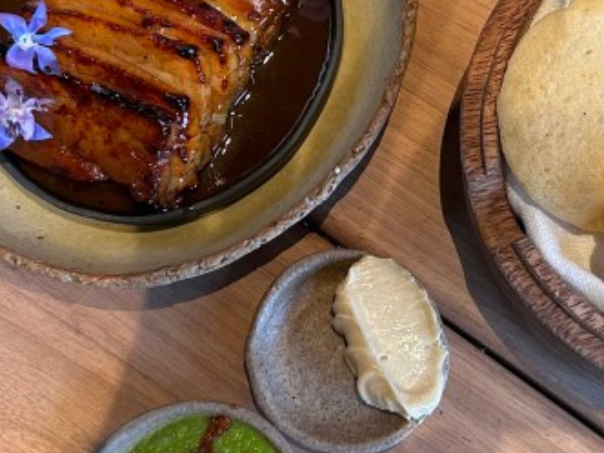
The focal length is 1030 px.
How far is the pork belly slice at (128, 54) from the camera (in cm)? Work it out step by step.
Edge pixels: (49, 20), (226, 88)
True size ≈ 8.4 cm
Size in pixels = √((226 - 49)² + (88 - 20)²) = 190 px
Depth = focal length · true size / size in pixels = 1030 · 8.4 / 190 = 45.5 cm
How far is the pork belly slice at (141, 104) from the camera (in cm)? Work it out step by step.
Edge pixels: (167, 47), (166, 205)
True size ≈ 7.0 cm
Size in pixels = √((167 - 166)² + (205 - 47)²) = 158 px
Depth = focal length · true size / size in pixels = 1030 · 7.0 / 158 = 45.6 cm
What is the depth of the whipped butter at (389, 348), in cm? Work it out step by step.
Edge pixels: (361, 256), (422, 420)
True size ≈ 7.5 cm
Size in pixels = √((422 - 361)² + (420 - 256)²) = 175 px
Depth = focal length · true size / size in pixels = 1030 · 7.5 / 175 = 44.1 cm
